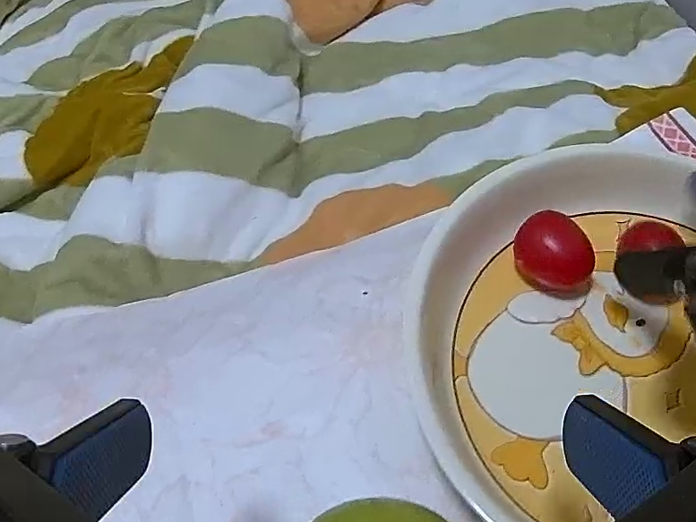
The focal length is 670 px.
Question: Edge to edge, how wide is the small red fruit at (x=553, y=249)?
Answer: 3.5 cm

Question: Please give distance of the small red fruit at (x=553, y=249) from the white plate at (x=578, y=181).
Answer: 4.5 cm

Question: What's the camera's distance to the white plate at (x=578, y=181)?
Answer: 28.7 cm

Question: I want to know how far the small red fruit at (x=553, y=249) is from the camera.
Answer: 26.1 cm

